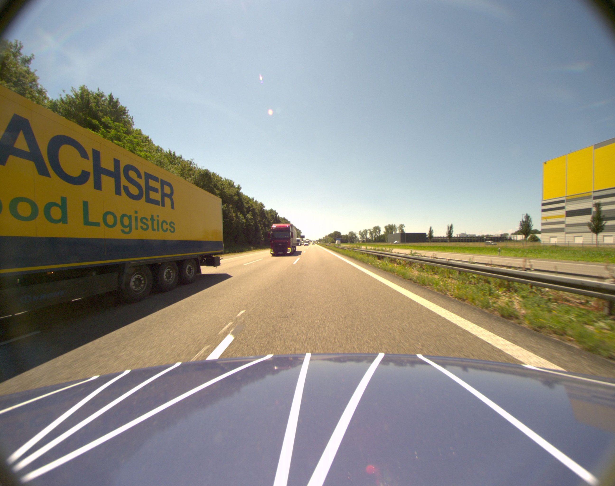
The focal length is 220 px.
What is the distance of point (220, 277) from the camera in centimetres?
1077

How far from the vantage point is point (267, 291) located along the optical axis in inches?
294

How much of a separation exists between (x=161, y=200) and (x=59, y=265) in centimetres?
335

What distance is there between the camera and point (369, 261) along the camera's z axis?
14.8 meters

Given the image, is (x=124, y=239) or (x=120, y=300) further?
(x=120, y=300)

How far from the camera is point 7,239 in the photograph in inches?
132

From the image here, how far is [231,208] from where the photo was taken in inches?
1666

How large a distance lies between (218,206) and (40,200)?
298 inches

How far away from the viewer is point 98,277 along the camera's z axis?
5.62m

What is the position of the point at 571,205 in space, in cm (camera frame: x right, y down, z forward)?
(7942, -1119, 6449)

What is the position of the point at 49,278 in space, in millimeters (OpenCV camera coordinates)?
(-4557, 625, 3851)

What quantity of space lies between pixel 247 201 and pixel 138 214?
56.7m

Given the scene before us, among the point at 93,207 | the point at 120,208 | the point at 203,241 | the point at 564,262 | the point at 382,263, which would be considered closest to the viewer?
the point at 93,207

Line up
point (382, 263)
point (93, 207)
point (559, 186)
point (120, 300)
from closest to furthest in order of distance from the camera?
point (93, 207) < point (120, 300) < point (382, 263) < point (559, 186)

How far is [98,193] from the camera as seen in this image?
15.8 feet

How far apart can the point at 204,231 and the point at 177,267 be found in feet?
7.52

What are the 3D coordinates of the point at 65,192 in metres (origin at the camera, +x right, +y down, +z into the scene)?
(-4.60, -0.96, 4.16)

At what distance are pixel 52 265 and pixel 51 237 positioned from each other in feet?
1.68

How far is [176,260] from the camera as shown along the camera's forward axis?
749 centimetres

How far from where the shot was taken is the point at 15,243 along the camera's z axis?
3.43 metres

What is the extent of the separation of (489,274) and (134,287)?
9.78 meters

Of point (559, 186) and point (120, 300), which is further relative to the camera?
point (559, 186)

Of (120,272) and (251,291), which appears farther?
(251,291)
